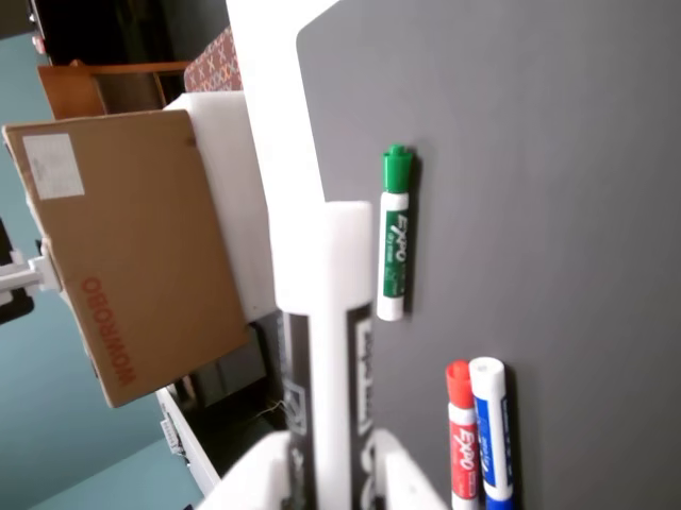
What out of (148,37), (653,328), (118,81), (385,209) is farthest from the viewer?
(148,37)

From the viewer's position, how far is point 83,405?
290.6 cm

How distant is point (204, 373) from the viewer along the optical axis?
9.511 ft

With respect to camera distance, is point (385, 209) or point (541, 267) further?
point (385, 209)

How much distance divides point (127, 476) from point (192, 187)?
3367 mm

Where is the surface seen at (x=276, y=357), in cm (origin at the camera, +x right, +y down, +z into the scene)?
(-47.0, 73.1, 277.2)

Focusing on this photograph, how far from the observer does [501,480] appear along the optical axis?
221 mm

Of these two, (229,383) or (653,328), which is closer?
(653,328)

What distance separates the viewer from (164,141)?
0.59 metres

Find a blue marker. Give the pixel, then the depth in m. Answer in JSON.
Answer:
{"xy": [492, 436], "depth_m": 0.217}

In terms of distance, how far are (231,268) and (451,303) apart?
1.675 feet

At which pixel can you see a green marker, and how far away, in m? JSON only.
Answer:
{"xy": [394, 235], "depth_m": 0.239}

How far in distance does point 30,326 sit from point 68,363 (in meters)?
0.39

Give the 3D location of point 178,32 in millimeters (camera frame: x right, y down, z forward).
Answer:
(-1145, -1631, 2635)

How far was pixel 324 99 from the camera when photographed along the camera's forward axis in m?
0.28

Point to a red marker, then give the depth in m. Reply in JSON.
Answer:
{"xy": [460, 447], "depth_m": 0.241}

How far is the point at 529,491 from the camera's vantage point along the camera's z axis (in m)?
0.23

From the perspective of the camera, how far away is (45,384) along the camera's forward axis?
2.74m

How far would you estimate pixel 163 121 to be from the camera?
0.59 meters

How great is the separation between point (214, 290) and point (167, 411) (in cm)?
289.7
